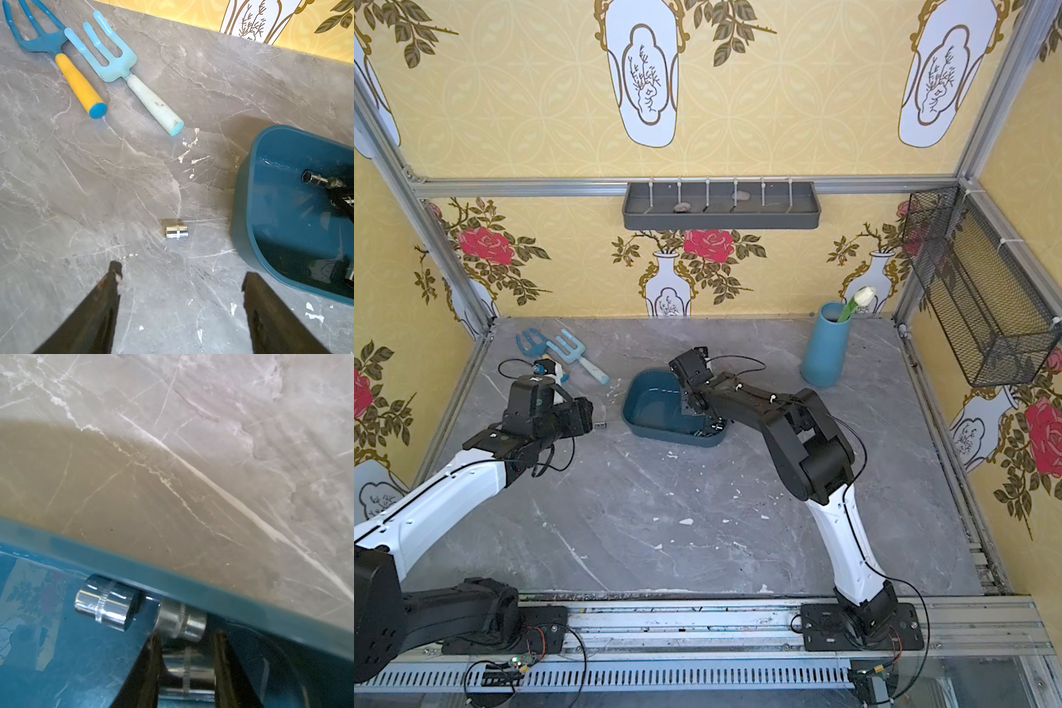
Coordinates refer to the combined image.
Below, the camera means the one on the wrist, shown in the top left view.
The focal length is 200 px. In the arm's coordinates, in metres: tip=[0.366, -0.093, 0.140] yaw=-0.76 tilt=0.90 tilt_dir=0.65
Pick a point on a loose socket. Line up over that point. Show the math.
Loose socket: at (176, 233)
Where the gripper would land: (155, 273)
Offset right in the image ≈ 0.021 m
Offset up in the image ≈ 0.038 m
Image right, in the arm's axes = (cos(yaw), sin(yaw)) = (cos(-0.76), sin(-0.76)) = (0.725, -0.689)
Image up, in the arm's axes = (-sin(yaw), cos(yaw)) = (0.689, 0.725)
Move = offset right × image right + offset up × image up = 0.021 × (0.725, -0.689) + 0.038 × (0.689, 0.725) = (0.041, 0.013) m
Target = tip + move = (0.366, -0.093) + (0.041, 0.013) = (0.407, -0.080) m
Distance to move = √(0.041² + 0.013²) = 0.043 m
Lined up before the move (within 0.02 m)? 0.043 ≥ 0.02, so no
